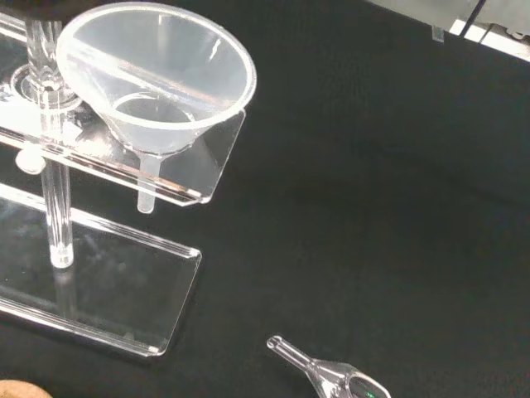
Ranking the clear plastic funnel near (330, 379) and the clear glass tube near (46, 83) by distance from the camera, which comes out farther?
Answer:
the clear plastic funnel
